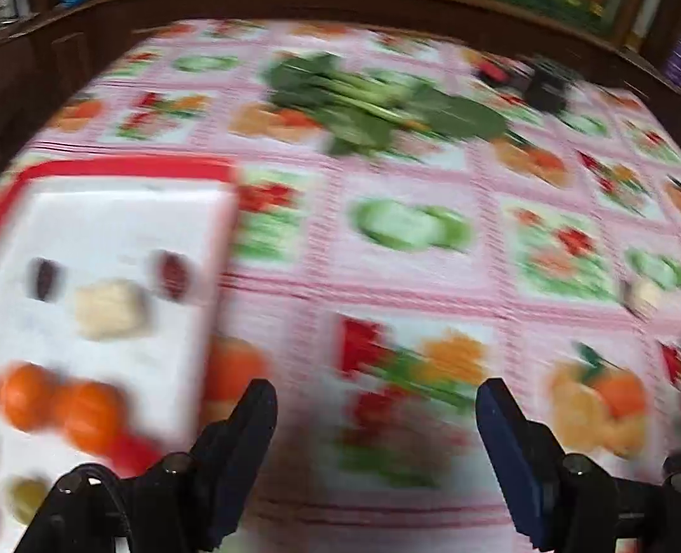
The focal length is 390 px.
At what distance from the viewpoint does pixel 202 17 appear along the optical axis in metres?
0.97

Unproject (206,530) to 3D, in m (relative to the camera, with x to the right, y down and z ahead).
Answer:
(-0.028, 0.051, 0.064)

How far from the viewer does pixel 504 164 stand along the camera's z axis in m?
0.32

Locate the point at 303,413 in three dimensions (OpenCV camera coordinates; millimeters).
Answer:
(-19, 67, 184)

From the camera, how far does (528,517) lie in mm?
67

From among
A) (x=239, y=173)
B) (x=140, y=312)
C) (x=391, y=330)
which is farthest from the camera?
(x=239, y=173)

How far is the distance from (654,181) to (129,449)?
1.792ft

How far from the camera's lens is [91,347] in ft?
0.62

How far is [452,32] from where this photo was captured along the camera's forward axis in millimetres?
1003

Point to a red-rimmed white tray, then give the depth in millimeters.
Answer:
[126, 202], 257 millimeters

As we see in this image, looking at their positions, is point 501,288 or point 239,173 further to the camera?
point 239,173

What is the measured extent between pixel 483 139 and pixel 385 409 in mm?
279

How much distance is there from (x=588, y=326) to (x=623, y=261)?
0.10m

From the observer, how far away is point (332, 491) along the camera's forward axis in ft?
0.53

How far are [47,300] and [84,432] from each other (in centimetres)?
11.2

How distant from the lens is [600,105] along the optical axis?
45.1 centimetres

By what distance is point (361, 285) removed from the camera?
0.23m

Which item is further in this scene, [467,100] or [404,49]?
[404,49]
